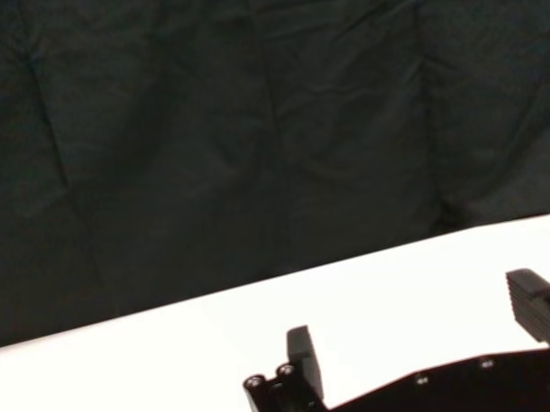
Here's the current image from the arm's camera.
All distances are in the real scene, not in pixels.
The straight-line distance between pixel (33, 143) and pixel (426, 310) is 37.1cm.
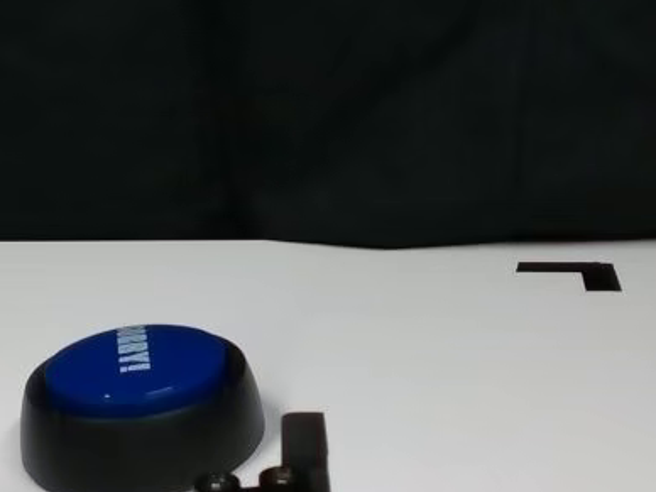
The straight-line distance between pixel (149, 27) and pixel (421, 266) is 20.2cm.
